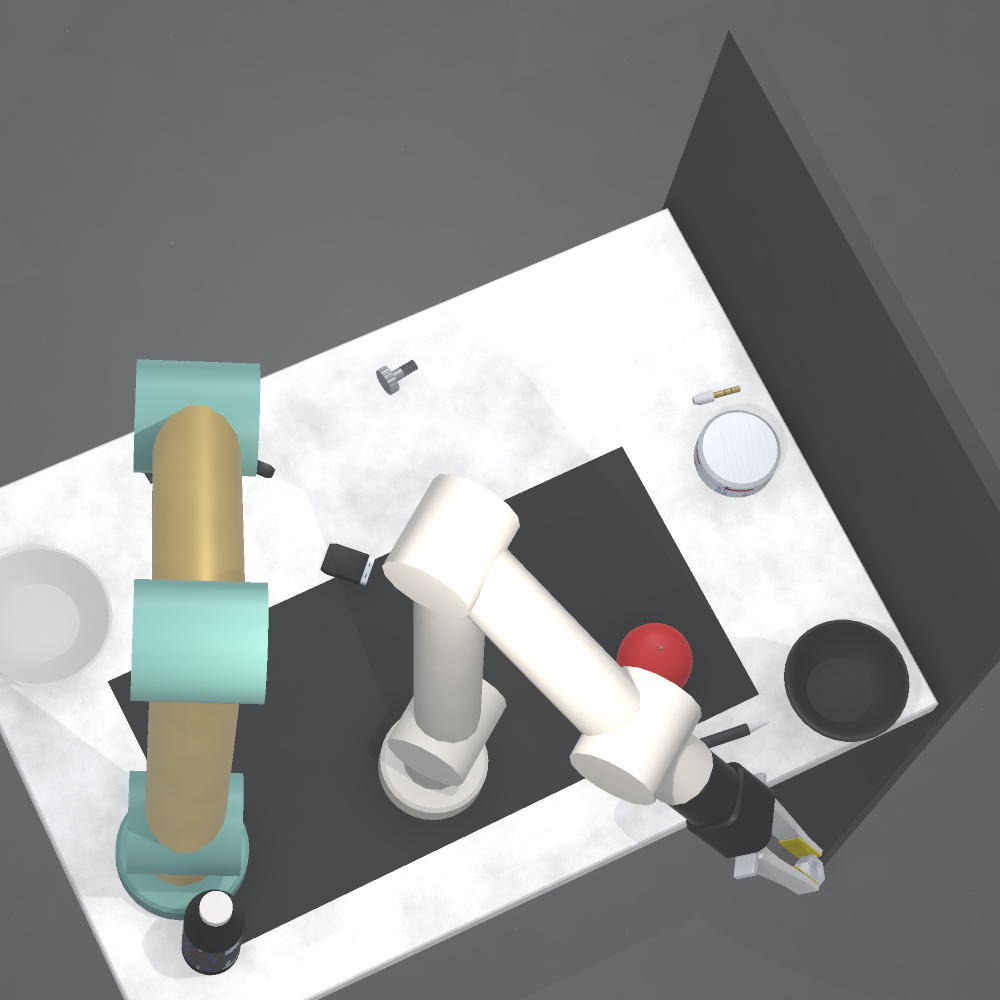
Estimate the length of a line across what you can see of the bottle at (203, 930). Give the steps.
Actual size ≈ 5.3 cm
Endpoints: (183, 928), (241, 936)
Size in pixels = √((241 - 183)² + (936 - 928)²) = 59 px
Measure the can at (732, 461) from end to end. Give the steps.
Actual size ≈ 8.9 cm
Endpoints: (717, 492), (756, 415)
Size in pixels = √((756 - 717)² + (492 - 415)²) = 86 px
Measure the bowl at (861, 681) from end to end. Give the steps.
Actual size ≈ 12.4 cm
Endpoints: (784, 681), (908, 681)
Size in pixels = 908 - 784 = 124 px
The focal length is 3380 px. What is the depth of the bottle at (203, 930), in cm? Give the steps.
Depth = focal length · actual size / size in pixels = 3380 · 5.3 / 59 = 303.6 cm
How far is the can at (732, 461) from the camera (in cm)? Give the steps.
Depth = focal length · actual size / size in pixels = 3380 · 8.9 / 86 = 349.8 cm
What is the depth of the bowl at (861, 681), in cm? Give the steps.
Depth = focal length · actual size / size in pixels = 3380 · 12.4 / 124 = 338.0 cm
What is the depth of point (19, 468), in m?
4.112
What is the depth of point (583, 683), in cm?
276.7
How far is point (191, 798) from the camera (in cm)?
293.0
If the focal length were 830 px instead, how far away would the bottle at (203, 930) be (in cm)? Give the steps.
Depth = focal length · actual size / size in pixels = 830 · 5.3 / 59 = 74.6 cm
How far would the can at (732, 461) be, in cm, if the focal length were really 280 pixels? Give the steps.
Depth = focal length · actual size / size in pixels = 280 · 8.9 / 86 = 29.0 cm
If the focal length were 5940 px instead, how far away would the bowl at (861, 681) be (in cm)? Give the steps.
Depth = focal length · actual size / size in pixels = 5940 · 12.4 / 124 = 594.0 cm
